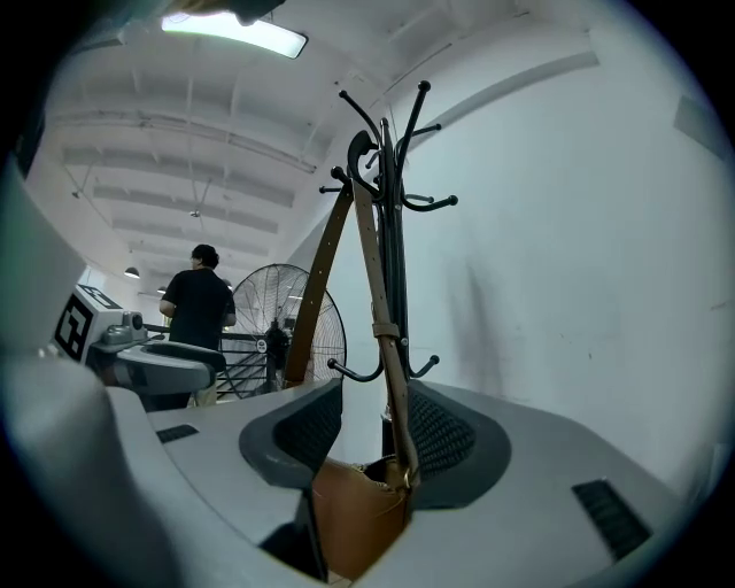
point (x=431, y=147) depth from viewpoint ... 0.735 meters
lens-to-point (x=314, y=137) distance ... 1.743 meters
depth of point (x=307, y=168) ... 2.163 meters
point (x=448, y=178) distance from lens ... 0.644 meters
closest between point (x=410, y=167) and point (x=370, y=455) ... Point (x=370, y=455)
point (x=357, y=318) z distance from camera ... 1.002 meters
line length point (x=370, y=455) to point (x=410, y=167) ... 1.583 meters
